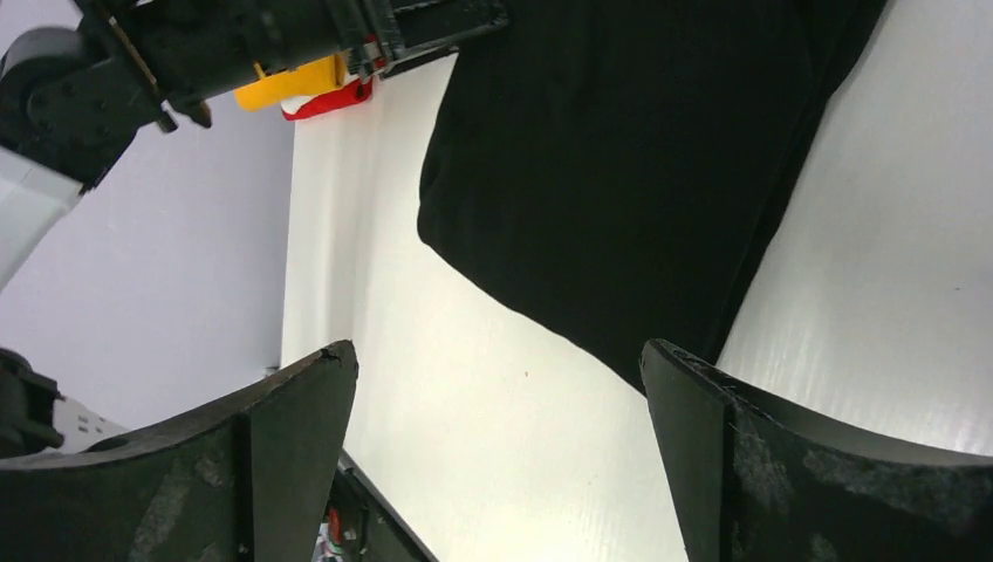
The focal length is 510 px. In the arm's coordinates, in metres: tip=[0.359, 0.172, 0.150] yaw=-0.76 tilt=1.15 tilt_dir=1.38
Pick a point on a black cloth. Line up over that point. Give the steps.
Black cloth: at (629, 116)
Spot straight below the gripper: (733, 324)
Offset right in the picture ≈ -0.054 m
Offset up in the picture ≈ 0.111 m
Picture right, in the arm's axes = (cos(yaw), sin(yaw)) = (cos(-0.76), sin(-0.76)) = (0.725, -0.689)
Picture up, in the arm's axes = (-sin(yaw), cos(yaw)) = (0.689, 0.725)
Move = offset right · picture right + offset up · picture up = -0.054 · (0.725, -0.689) + 0.111 · (0.689, 0.725) = (0.037, 0.118) m
Target = tip + move = (0.359, 0.172) + (0.037, 0.118) = (0.396, 0.290) m
Length of the move = √(0.037² + 0.118²) = 0.124 m
Lined up to begin with (within 0.02 m)? 0.124 ≥ 0.02, so no
